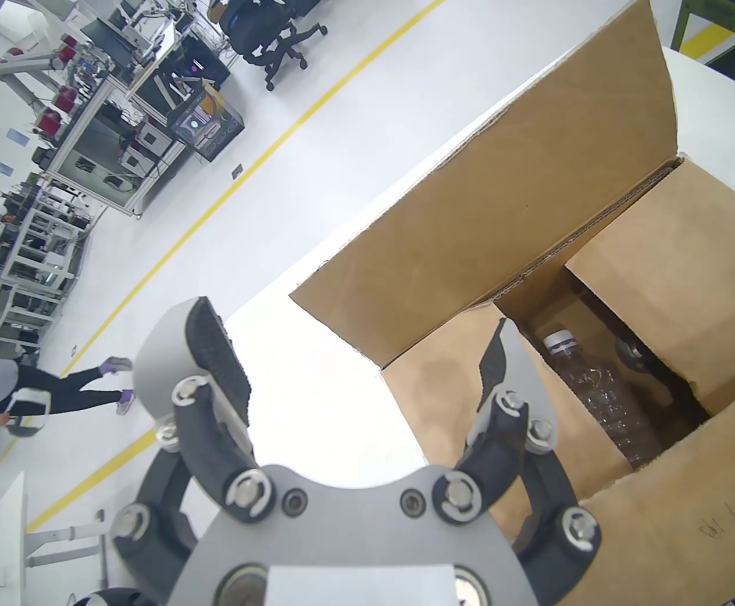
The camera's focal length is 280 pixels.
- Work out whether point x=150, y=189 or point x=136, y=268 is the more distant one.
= point x=150, y=189
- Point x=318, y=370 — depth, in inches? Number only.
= 19.5
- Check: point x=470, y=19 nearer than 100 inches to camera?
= yes
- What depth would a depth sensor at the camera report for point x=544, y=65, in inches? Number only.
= 46.6
